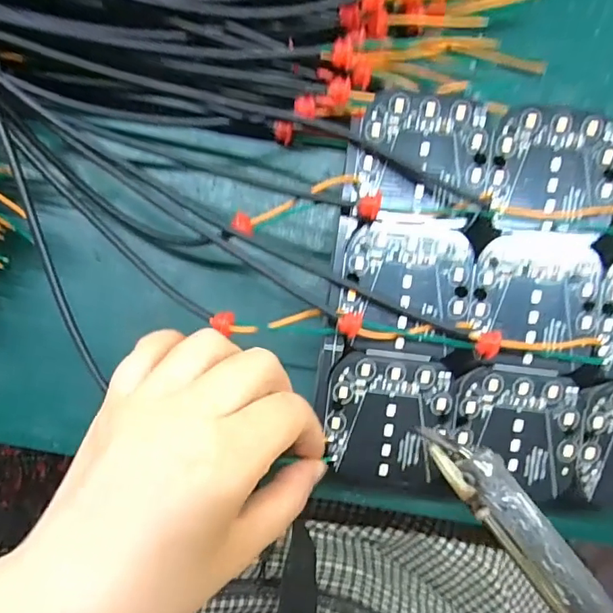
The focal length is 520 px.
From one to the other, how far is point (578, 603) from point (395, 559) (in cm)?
21.2

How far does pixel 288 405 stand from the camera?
180mm

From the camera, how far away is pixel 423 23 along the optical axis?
26.2 cm

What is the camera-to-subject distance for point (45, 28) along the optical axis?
0.24 meters

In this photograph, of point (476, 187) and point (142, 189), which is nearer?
point (476, 187)

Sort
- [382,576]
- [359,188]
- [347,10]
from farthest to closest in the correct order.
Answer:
[382,576] → [347,10] → [359,188]

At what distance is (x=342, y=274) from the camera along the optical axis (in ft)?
0.74

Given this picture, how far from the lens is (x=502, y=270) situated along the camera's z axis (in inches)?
8.89

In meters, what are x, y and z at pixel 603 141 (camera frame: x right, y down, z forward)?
(0.121, -0.064, 0.231)

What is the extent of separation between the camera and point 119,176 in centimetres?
26.1

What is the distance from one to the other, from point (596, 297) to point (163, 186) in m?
0.20

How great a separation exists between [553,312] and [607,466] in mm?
70

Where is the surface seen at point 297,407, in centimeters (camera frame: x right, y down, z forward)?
(-0.3, 3.7, 18.3)

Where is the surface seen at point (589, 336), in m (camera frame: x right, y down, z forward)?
(0.119, 0.014, 0.223)

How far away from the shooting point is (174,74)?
0.840ft

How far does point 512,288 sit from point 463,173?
0.170ft

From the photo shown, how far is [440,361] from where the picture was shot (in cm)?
22.1

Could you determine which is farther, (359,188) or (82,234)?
(82,234)

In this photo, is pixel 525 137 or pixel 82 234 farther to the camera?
pixel 82 234

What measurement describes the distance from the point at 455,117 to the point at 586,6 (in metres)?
0.11

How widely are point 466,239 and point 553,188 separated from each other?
0.04 meters

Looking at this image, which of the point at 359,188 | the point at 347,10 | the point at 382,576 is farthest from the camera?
the point at 382,576

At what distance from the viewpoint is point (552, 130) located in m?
0.23
